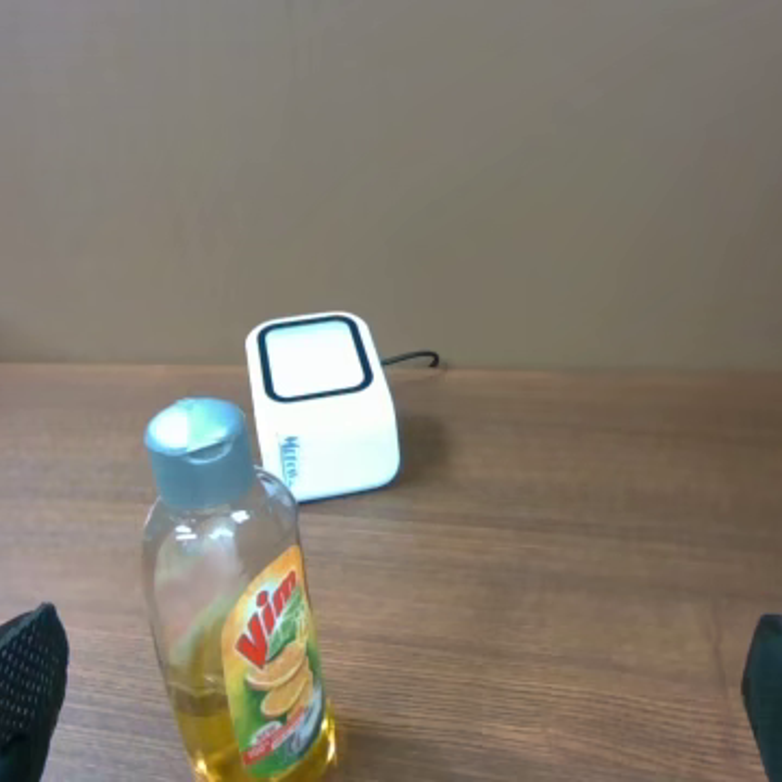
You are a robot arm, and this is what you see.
Query: Find the distance between the bottle located at (222, 544) and the camera. (Unit: cm) Round it.
Result: 23
Query: gripper axis vs the bottle located at (222, 544): inside 5 centimeters?
Result: nope
